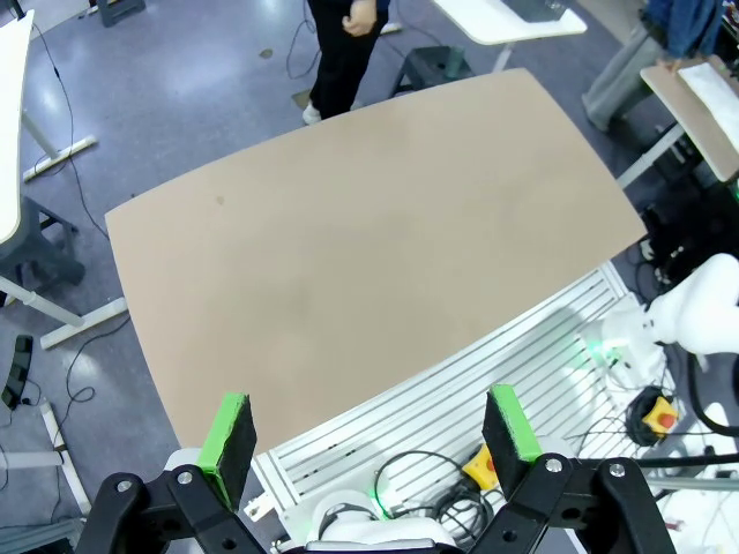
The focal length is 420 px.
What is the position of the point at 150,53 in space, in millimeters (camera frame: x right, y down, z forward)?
(-1350, -1449, 2089)

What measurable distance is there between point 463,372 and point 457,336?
0.16 metres

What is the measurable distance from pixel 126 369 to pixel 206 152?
1.08 metres

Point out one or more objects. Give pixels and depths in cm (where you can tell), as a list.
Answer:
- ribbed base plate (508, 377)
- beige table (370, 242): 83.7 cm

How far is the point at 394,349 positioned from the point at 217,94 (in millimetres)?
1894

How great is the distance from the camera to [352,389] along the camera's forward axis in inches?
29.21

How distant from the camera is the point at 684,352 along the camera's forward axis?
1.86 metres

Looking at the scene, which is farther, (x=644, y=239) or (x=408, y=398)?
(x=644, y=239)

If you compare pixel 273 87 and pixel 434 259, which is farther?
pixel 273 87

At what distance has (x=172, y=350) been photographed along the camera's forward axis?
729 mm

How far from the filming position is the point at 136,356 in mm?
1556

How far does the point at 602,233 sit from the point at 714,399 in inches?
73.02

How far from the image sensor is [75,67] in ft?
6.65

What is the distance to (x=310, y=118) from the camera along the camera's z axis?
6.269 ft

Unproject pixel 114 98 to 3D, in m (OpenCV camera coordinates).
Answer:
(-1.464, -1.087, 1.954)

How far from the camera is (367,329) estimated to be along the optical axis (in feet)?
2.56

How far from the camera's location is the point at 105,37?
6.991 feet

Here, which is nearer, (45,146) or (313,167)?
(313,167)
